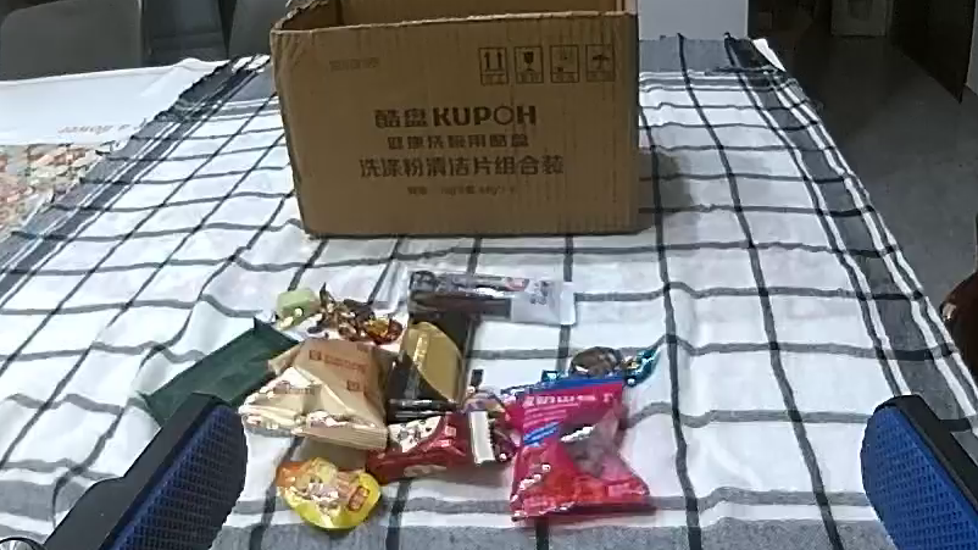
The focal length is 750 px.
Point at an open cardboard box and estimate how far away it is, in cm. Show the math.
Location: (460, 105)
Opposite edges: (281, 111), (638, 101)
Size in pixels = sqrt((638 - 281)^2 + (111 - 101)^2) = 357 px
Real size: about 23.0 cm
Distance from the camera = focal length * real size / size in pixels = 750 * 23.0 / 357 = 48.3 cm
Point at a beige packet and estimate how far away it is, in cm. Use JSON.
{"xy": [326, 388], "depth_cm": 31.5}
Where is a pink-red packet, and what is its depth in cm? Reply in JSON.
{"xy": [576, 446], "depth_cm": 30.5}
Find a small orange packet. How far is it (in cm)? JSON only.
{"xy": [328, 489], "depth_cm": 28.5}
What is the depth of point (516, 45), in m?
0.44
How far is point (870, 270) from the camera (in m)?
0.45
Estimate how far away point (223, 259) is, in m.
0.49
